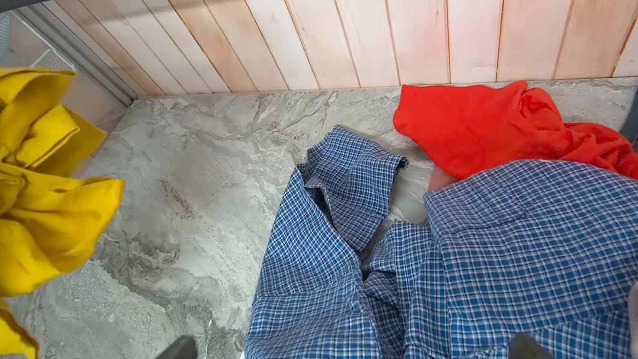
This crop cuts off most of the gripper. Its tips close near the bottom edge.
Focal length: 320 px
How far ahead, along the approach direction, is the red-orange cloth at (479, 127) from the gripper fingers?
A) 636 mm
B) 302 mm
B) 302 mm
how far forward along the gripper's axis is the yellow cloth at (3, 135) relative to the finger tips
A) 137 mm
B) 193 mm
B) 193 mm
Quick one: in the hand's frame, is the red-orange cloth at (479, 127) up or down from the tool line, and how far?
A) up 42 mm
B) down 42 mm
B) down 42 mm
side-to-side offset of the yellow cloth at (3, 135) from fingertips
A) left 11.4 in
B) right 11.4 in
A) left 11.4 in
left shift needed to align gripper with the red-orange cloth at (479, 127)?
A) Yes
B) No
B) No
